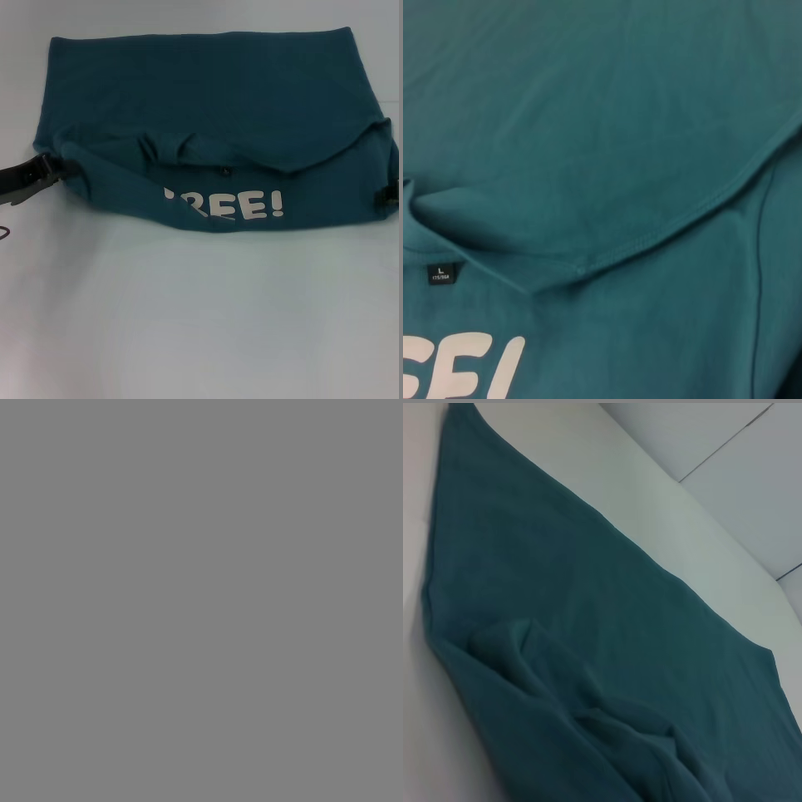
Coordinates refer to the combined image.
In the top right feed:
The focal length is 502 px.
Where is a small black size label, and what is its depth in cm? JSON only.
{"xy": [444, 273], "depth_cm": 30.8}
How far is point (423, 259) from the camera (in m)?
0.309
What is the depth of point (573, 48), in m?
0.385
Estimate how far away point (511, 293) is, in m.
0.285
